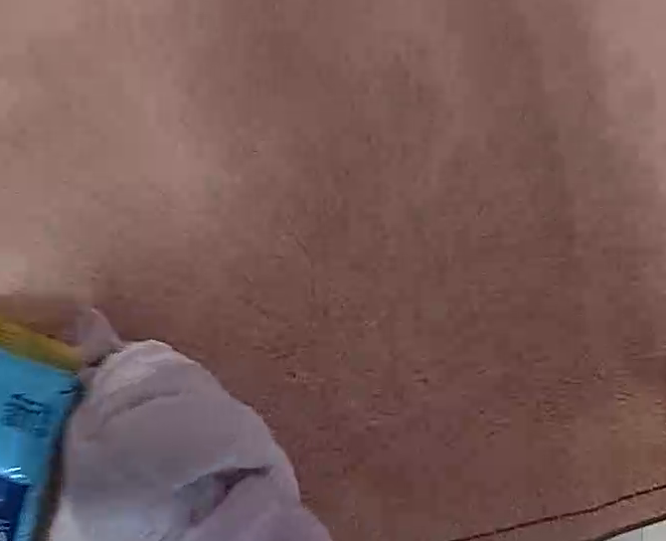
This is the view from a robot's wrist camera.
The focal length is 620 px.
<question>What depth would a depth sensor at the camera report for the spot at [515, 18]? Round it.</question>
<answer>6 inches.</answer>
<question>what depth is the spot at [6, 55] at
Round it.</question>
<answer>5 inches.</answer>
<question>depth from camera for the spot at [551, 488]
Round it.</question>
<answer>6 inches.</answer>
